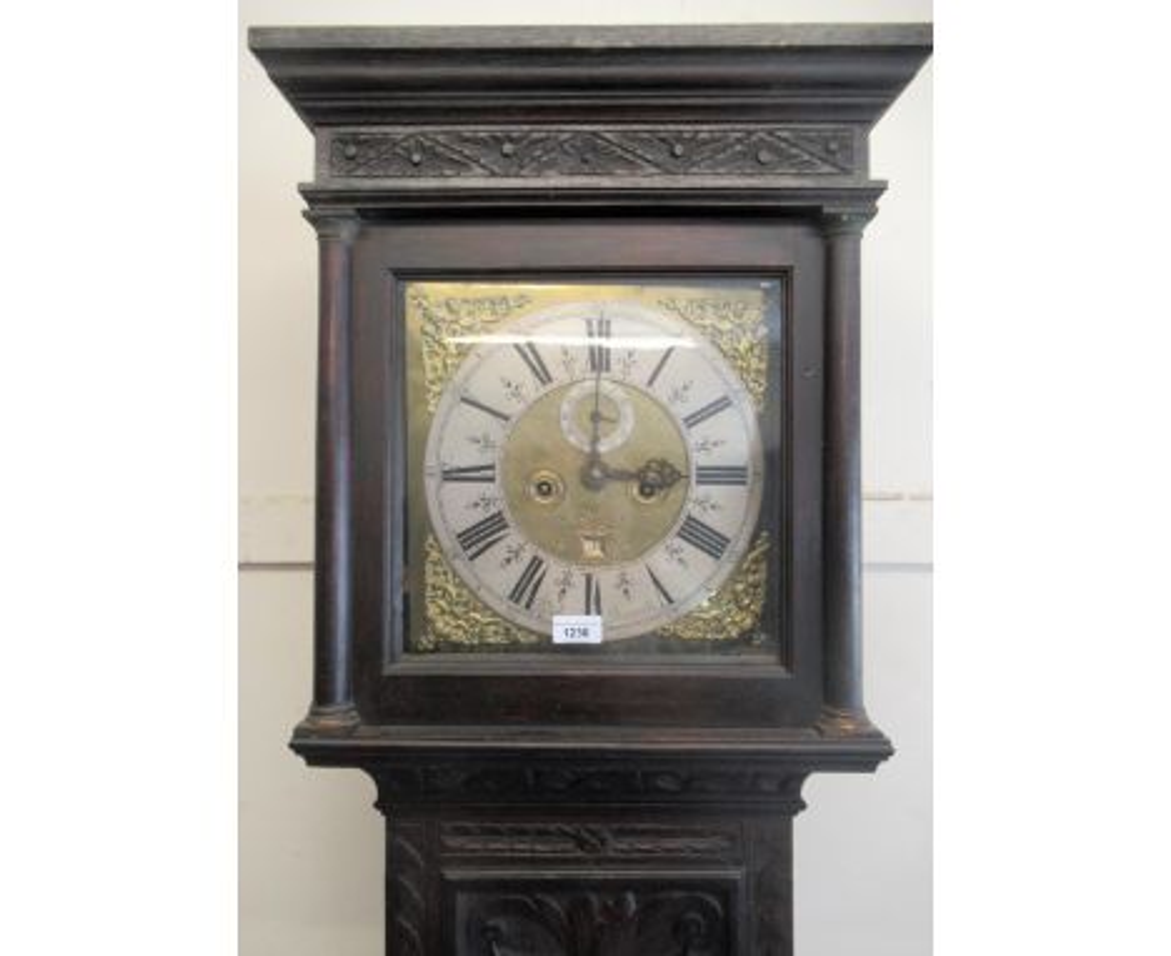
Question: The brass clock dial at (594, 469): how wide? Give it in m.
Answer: Roughly 0.273 metres.

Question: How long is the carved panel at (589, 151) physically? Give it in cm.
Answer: It's 41.8 centimetres long.

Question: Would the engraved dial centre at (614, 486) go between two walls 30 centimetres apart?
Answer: yes

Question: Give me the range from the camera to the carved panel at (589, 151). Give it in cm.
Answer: Depth: 81.1 centimetres.

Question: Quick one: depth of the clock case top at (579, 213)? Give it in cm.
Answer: It's 82.3 centimetres away.

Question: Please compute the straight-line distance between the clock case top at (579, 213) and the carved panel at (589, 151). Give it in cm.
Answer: That's roughly 4.9 centimetres.

